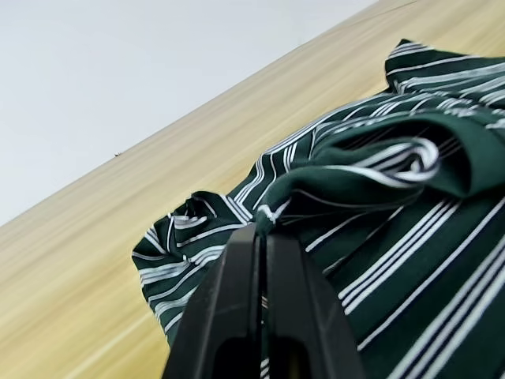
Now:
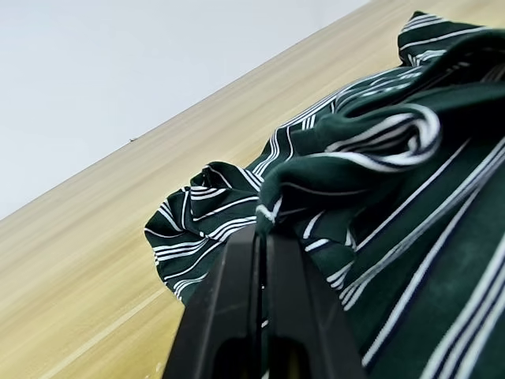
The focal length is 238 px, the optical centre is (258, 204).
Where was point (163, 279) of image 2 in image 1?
[148, 300]
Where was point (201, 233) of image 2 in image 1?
[184, 256]
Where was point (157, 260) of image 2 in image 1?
[143, 282]
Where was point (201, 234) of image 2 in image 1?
[184, 257]
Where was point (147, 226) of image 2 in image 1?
[134, 250]
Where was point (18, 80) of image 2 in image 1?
out of view
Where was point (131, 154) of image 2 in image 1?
[115, 171]
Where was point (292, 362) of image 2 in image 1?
on the gripper
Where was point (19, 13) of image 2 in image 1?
[0, 34]
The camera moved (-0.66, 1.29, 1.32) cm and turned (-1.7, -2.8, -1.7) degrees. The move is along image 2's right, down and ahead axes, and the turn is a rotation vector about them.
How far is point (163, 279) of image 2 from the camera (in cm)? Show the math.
Same point in image 1: (148, 300)
Lens distortion: small
With the camera's turn undone = (148, 300) rotated by (1.7, 2.8, 1.7) degrees = (160, 287)
Shift in y = 287 - 279 = 8 px, too small to triangulate
Depth ≈ 17.9 cm
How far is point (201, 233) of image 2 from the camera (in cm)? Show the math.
Same point in image 1: (184, 256)
Lens distortion: small
With the camera's turn undone = (184, 256) rotated by (1.7, 2.8, 1.7) degrees = (196, 246)
Shift in y = 246 - 233 = 13 px
Pixels from centre = 246 - 204 = 42 px
Depth = (focal length · move down - pixels from centre · move ahead) / shift = (238 · 1.29 - 42 · 1.32) / 13 = (307.02 - 55.44) / 13 = 251.58 / 13 = 19.4 cm
